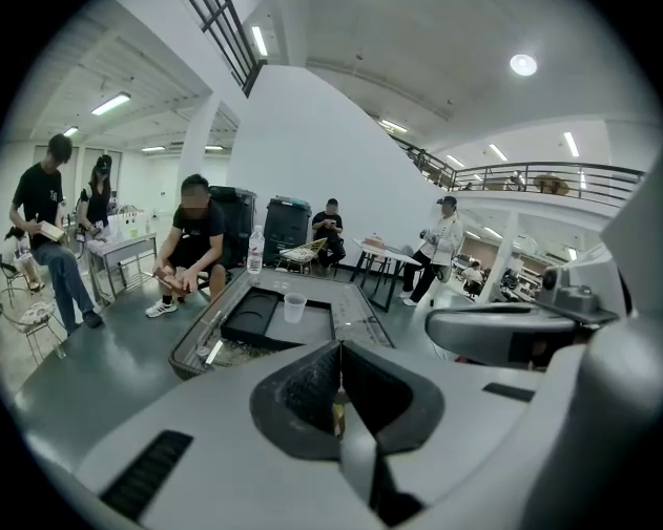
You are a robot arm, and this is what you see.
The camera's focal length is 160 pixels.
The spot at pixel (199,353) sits 0.28 meters from the camera.
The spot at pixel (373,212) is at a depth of 2.81 meters.
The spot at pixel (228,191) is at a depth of 1.72 meters.
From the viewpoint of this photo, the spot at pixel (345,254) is 2.37 meters away.
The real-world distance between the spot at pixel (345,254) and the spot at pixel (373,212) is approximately 1.09 meters.
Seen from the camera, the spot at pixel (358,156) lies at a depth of 2.47 meters.
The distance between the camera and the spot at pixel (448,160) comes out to 4.69 meters.
